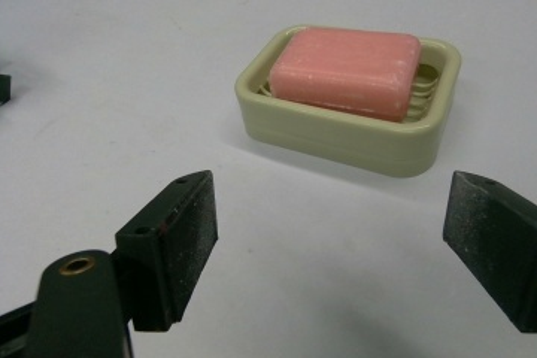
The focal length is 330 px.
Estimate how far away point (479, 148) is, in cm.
18.3
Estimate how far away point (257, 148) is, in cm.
20.7
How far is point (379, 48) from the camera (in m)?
0.174
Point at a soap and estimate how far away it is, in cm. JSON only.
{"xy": [346, 61], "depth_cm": 17.2}
